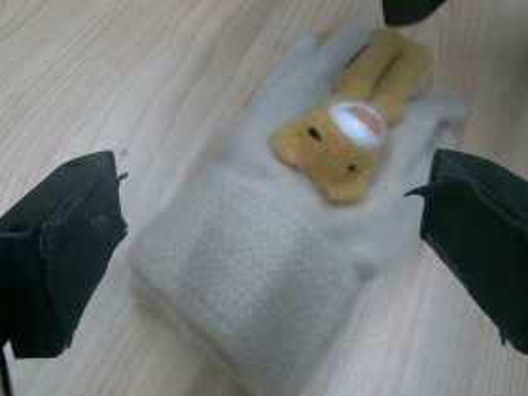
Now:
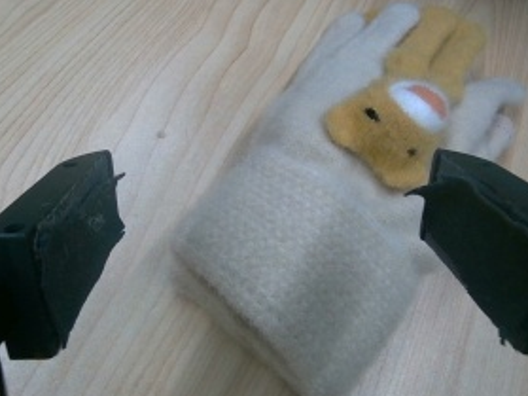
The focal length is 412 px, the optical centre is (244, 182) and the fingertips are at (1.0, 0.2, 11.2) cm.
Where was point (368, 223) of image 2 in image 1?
[311, 235]
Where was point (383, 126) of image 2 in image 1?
[324, 144]
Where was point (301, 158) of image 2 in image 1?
[250, 175]
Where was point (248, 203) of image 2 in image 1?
[200, 219]
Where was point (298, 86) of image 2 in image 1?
[251, 106]
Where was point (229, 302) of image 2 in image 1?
[183, 311]
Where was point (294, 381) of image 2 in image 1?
[243, 383]
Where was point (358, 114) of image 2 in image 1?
[302, 134]
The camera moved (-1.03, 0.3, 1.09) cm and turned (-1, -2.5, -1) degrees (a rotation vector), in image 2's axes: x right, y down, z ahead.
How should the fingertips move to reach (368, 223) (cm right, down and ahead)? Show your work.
Match in image 1: (311, 235)
Lens distortion: small
With the camera's turn undone = (311, 235) rotated by (1, 2.5, 1) degrees = (329, 229)
Disparity in x = 329 - 368 = -39 px
Pixels from centre = 329 - 244 = 85 px
Depth = (focal length * move right - pixels from centre * move ahead) / disparity = (412 * (-1.03) - 85 * 1.09) / (-39) = (-424.36 - 92.65) / (-39) = -517.01 / (-39) = 13.3 cm
Right of the camera = (x - centre x) * depth / focal length = (368 - 244) * 13.3 / 412 = 4.0 cm
Down from the camera = (y - centre y) * depth / focal length = (223 - 182) * 13.3 / 412 = 1.3 cm
From the fingertips = (right, down, depth) - fingertips = (4.0, 1.3, 13.3) - (1.0, 0.2, 11.2) = (3.0, 1.1, 2.1) cm
Is that point where the fingertips would close? no
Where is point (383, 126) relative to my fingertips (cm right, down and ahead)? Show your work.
Match in image 1: (324, 144)
Lens distortion: small
With the camera's turn undone = (324, 144) rotated by (1, 2.5, 1) degrees = (344, 138)
Disparity in x = 344 - 383 = -39 px
Pixels from centre = 344 - 244 = 100 px
Depth = (focal length * move right - pixels from centre * move ahead) / disparity = (412 * (-1.03) - 100 * 1.09) / (-39) = (-424.36 - 109) / (-39) = -533.36 / (-39) = 13.7 cm
Right of the camera = (x - centre x) * depth / focal length = (383 - 244) * 13.7 / 412 = 4.6 cm
Down from the camera = (y - centre y) * depth / focal length = (126 - 182) * 13.7 / 412 = -1.9 cm
From the fingertips = (right, down, depth) - fingertips = (4.6, -1.9, 13.7) - (1.0, 0.2, 11.2) = (3.6, -2.1, 2.5) cm
Is that point where the fingertips would close? no
